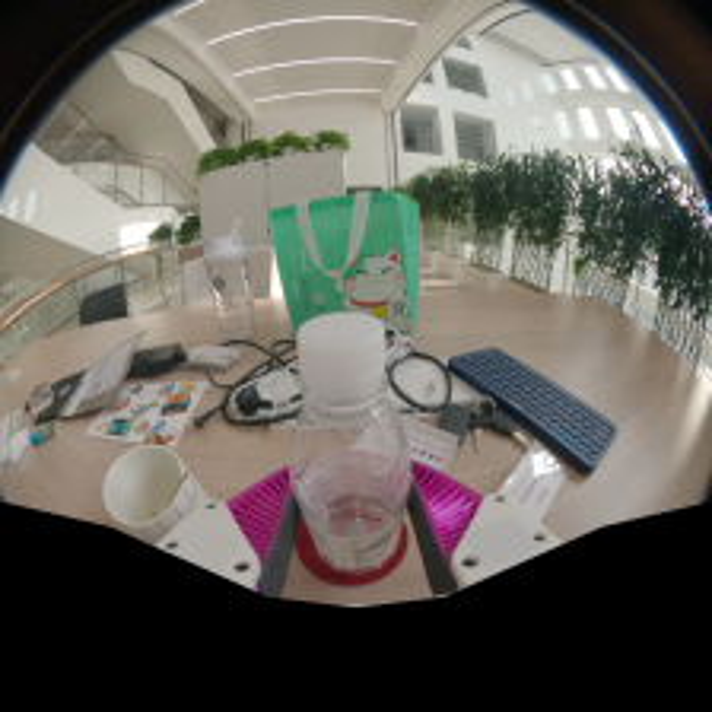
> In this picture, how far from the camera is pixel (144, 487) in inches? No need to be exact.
Roughly 6 inches.
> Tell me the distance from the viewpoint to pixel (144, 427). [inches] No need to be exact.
Roughly 11 inches.
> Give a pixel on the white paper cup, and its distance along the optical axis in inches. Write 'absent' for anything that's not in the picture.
(144, 487), 6 inches
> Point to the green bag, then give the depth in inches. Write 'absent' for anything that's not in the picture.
(341, 255), 18 inches
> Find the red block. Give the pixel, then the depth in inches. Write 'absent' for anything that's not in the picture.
absent
